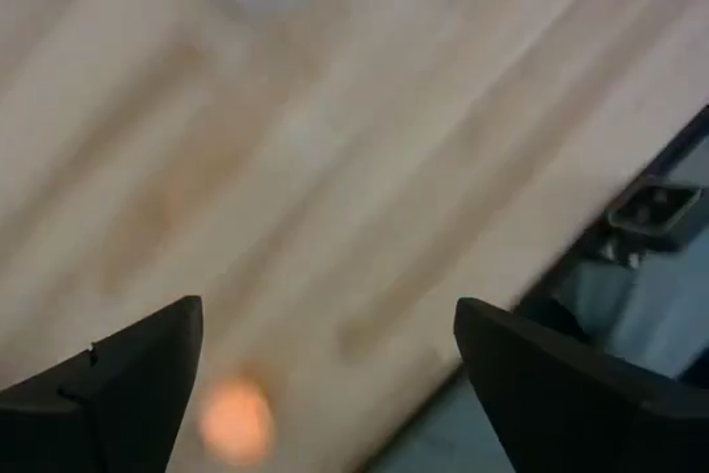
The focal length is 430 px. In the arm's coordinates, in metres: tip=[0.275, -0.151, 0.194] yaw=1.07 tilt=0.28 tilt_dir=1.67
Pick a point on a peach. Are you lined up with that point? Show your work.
Peach: pixel (234, 417)
Where the gripper would land: (244, 215)
Error right in the image ≈ -0.015 m
Error up in the image ≈ -0.138 m
Image right, in the arm's axes = (cos(yaw), sin(yaw)) = (cos(1.07), sin(1.07)) = (0.480, 0.877)
Image up, in the arm's axes = (-sin(yaw), cos(yaw)) = (-0.877, 0.480)
Move = error right · image right + error up · image up = -0.015 · (0.480, 0.877) + (-0.138) · (-0.877, 0.480) = (0.114, -0.079) m
Target = tip + move = (0.275, -0.151) + (0.114, -0.079) = (0.389, -0.230) m
Length of the move = √(0.114² + (-0.079)²) = 0.139 m
Lined up (within 0.02 m)? 0.139 ≥ 0.02, so no
